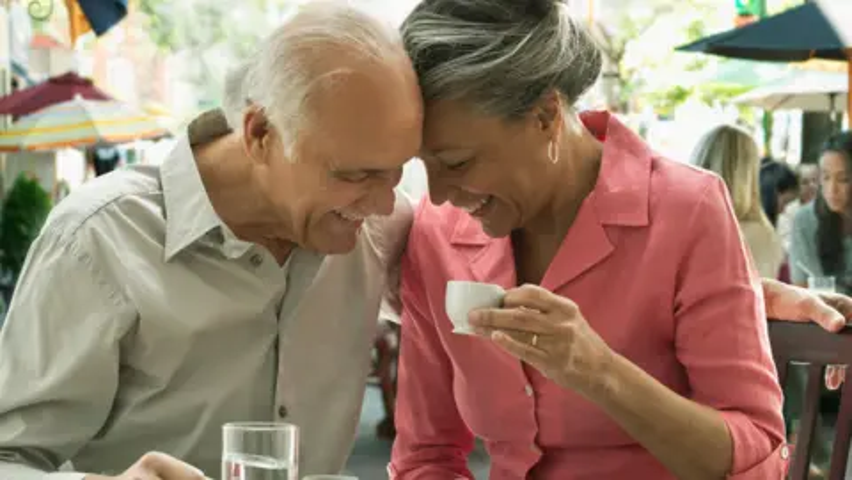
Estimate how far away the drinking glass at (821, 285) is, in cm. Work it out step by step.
Endpoints: (807, 283), (836, 283)
True size ≈ 11.6 cm
Size in pixels = 836 - 807 = 29 px
Focal length ≈ 1290 px
Depth = focal length · true size / size in pixels = 1290 · 11.6 / 29 = 516.0 cm
